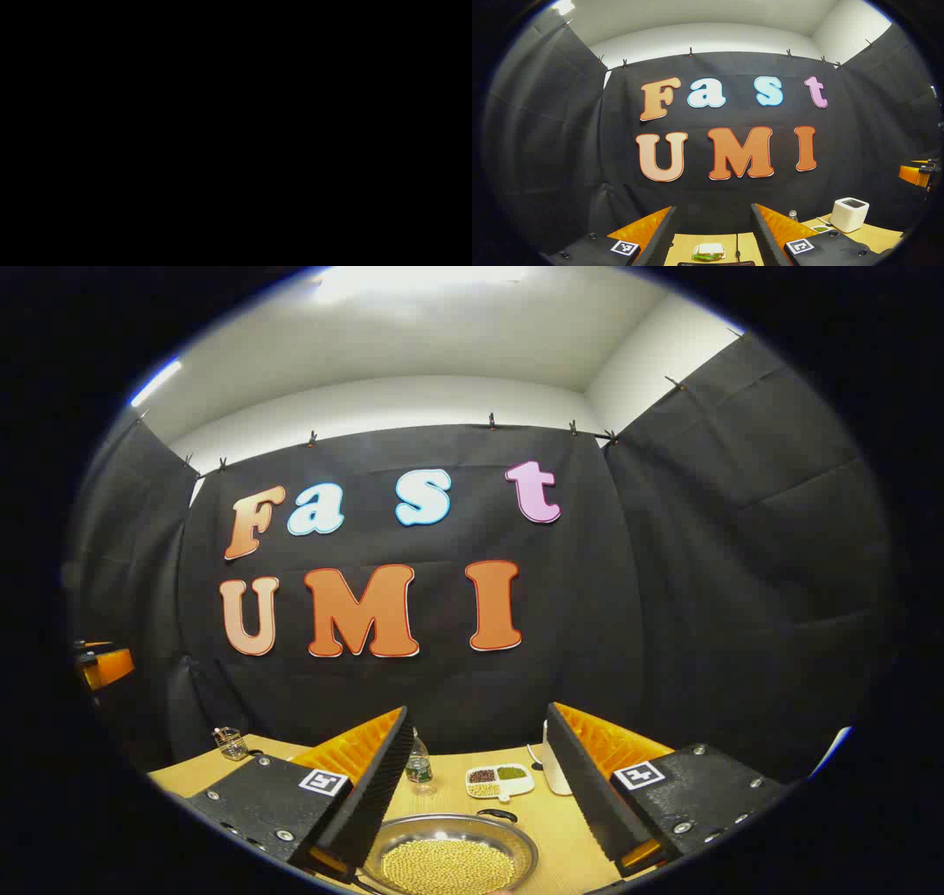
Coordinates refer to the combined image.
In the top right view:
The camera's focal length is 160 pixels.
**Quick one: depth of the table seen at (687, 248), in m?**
Its depth is about 0.527 m.

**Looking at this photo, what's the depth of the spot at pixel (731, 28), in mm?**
I'd say 1404 mm.

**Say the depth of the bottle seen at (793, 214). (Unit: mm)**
It's about 466 mm away.

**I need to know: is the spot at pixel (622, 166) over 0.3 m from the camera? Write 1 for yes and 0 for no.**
1

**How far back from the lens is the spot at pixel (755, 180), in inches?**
It's roughly 28.9 in from the lens.

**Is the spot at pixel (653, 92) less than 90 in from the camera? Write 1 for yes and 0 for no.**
1

